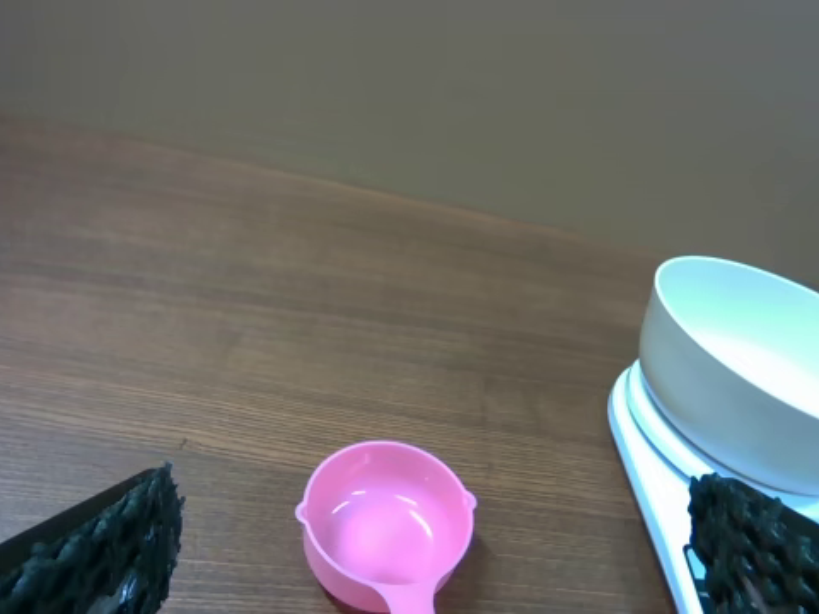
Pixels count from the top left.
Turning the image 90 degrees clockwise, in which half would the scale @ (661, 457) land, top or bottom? Bottom.
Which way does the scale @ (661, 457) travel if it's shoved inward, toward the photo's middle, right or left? Left.
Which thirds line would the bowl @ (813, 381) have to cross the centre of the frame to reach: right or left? Left.
